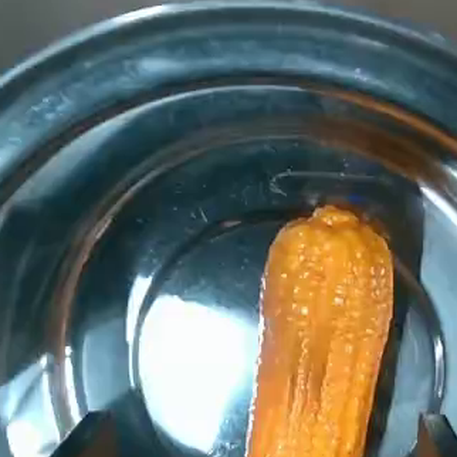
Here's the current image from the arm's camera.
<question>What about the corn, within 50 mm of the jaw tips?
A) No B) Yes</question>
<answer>B) Yes</answer>
